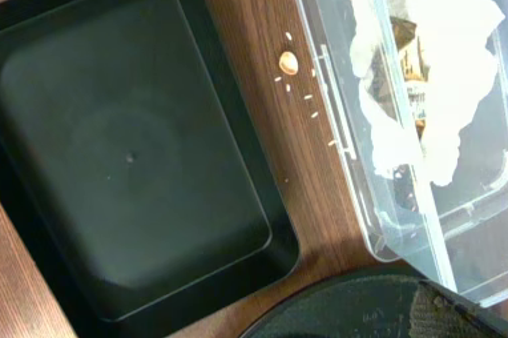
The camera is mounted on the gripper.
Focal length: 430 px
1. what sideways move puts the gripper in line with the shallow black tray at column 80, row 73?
3.7 inches to the left
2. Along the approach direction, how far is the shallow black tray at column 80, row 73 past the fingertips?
roughly 9.9 inches
